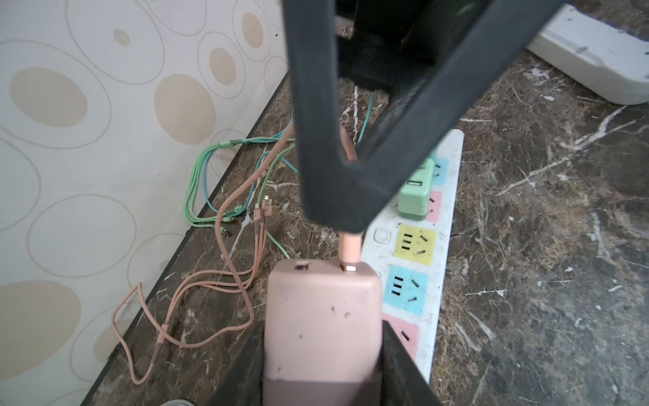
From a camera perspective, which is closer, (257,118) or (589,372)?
(589,372)

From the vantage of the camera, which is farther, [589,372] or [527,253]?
[527,253]

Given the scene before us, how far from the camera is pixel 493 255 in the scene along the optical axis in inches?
8.71

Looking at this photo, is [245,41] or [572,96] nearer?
[572,96]

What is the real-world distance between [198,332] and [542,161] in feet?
1.46

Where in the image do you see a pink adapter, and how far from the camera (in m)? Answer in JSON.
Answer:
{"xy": [323, 316], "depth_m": 0.075}

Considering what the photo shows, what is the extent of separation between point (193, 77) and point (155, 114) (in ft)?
0.30

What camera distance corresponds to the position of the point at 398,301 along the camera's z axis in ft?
0.66

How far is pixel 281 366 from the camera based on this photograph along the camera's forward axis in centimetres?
7.4

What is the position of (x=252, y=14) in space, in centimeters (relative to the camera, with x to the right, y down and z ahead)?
(-14.1, -36.1, 46.4)

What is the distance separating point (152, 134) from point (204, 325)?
27.6cm

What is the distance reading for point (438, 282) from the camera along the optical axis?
199 mm

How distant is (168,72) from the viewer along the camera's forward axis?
354 mm

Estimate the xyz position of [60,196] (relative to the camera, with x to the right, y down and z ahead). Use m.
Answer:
(-0.317, -0.008, 0.275)

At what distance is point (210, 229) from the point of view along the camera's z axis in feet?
1.20

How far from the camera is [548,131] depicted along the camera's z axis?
261mm

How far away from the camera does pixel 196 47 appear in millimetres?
383

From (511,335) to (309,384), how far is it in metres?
0.20
